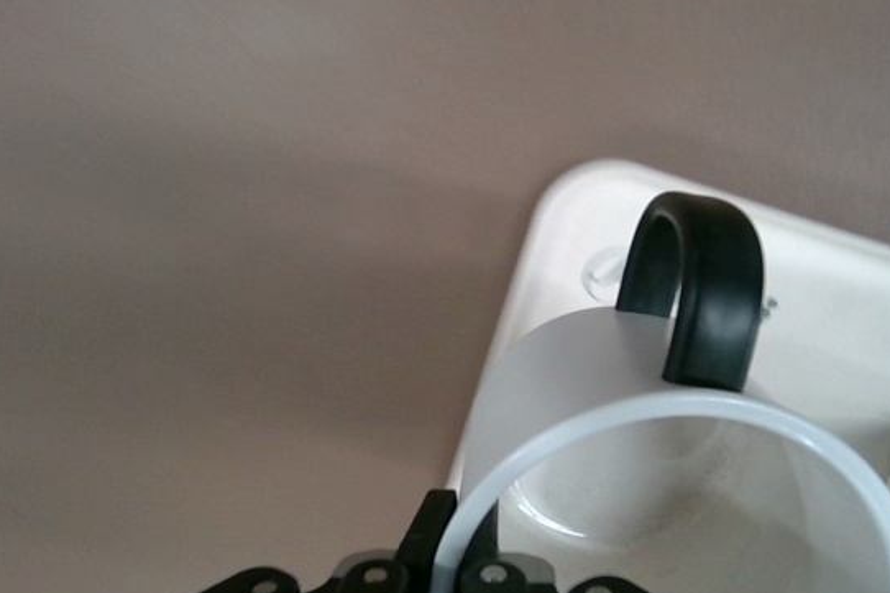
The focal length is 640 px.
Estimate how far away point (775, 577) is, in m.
0.16
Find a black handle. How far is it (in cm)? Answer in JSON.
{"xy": [697, 243], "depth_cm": 11.7}
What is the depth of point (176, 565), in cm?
34.7
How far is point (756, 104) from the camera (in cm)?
26.9
